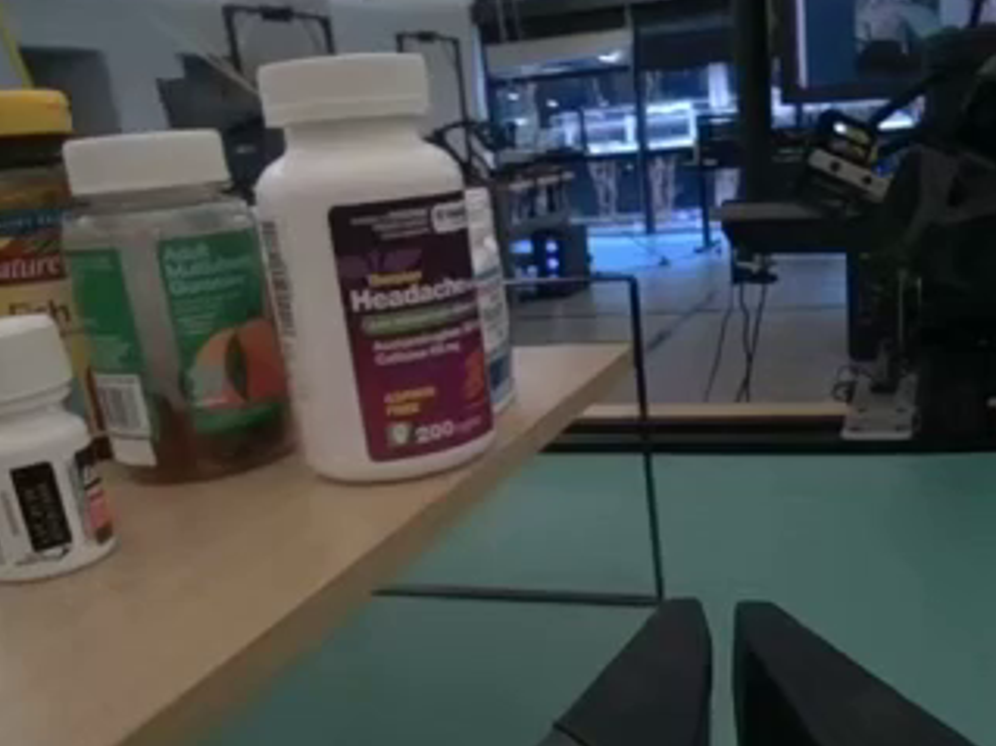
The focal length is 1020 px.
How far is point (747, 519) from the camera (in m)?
0.66
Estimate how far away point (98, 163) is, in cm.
32.0
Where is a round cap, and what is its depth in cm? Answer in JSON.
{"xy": [332, 88], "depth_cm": 29.3}
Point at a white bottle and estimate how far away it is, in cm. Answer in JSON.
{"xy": [360, 204], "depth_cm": 29.5}
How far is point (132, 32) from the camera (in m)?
4.84
